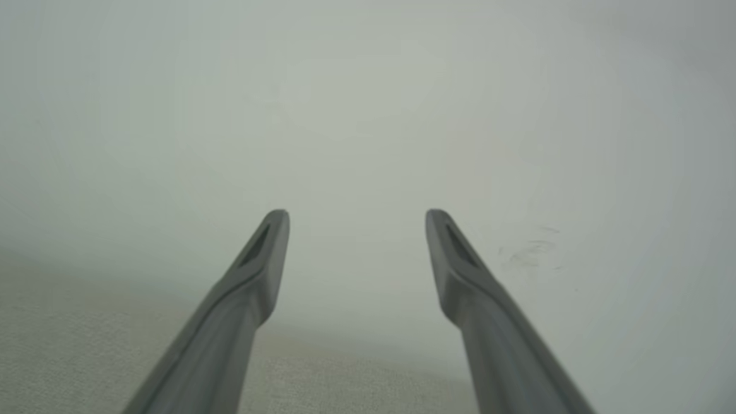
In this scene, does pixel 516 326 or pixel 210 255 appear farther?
pixel 210 255

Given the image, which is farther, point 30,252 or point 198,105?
point 30,252

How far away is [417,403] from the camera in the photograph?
0.382 m

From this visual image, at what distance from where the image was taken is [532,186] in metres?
0.524

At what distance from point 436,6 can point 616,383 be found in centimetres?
68.7

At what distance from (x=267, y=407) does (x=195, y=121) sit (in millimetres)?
425

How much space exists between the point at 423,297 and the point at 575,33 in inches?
17.59

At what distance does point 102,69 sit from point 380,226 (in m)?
0.512

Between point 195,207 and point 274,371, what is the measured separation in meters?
0.327

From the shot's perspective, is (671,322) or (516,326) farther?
(671,322)

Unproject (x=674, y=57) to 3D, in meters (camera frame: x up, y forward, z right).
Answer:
(0.202, 0.464, 0.415)

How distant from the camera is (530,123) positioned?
0.501 metres

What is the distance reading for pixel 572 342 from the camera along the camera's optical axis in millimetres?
589

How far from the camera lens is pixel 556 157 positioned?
0.511 metres

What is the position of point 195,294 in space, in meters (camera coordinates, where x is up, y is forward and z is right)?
(-0.160, 0.616, -0.315)

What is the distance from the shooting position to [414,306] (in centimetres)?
59.2

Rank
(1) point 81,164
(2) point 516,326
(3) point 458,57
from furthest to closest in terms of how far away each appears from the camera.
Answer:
(1) point 81,164 > (3) point 458,57 > (2) point 516,326

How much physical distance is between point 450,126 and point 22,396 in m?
0.553

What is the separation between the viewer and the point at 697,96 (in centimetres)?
47.5

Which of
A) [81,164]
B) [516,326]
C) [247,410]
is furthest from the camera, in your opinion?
[81,164]

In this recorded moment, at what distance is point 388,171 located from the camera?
21.02 inches

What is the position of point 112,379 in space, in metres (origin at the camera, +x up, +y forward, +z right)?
(-0.161, 0.308, -0.238)

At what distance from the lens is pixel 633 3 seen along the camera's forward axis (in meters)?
0.451
